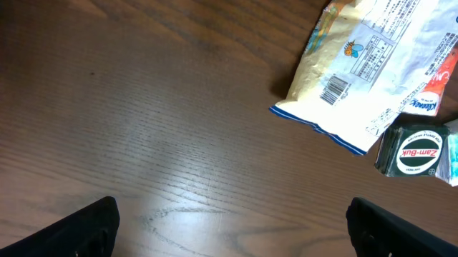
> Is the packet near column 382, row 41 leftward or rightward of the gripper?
right
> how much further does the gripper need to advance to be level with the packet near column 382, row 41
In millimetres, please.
149
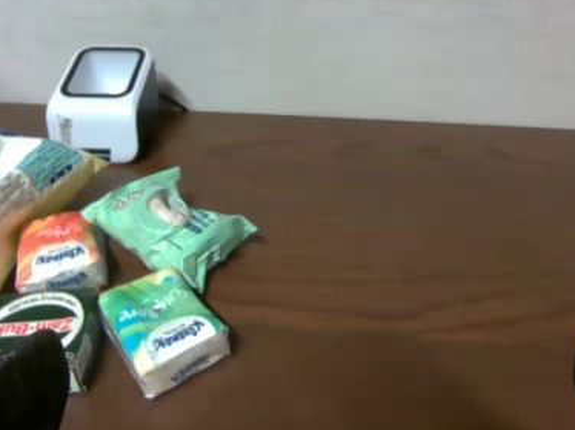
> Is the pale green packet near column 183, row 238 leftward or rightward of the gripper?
left
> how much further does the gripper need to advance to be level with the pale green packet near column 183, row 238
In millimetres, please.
222
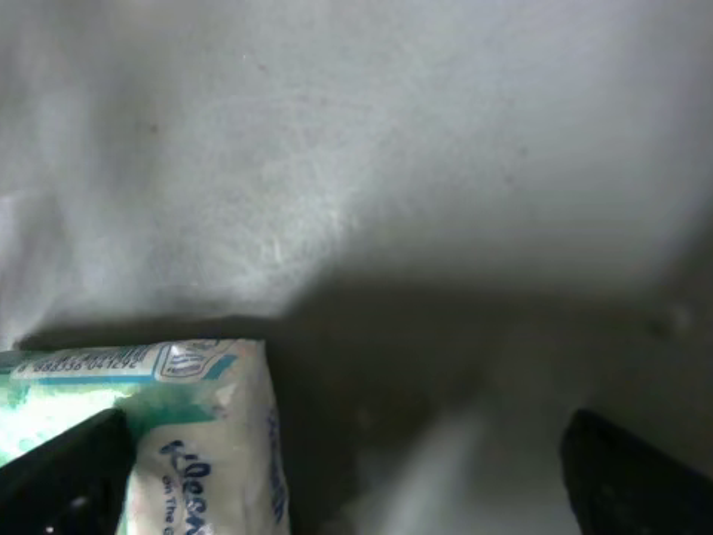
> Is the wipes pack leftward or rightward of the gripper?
left
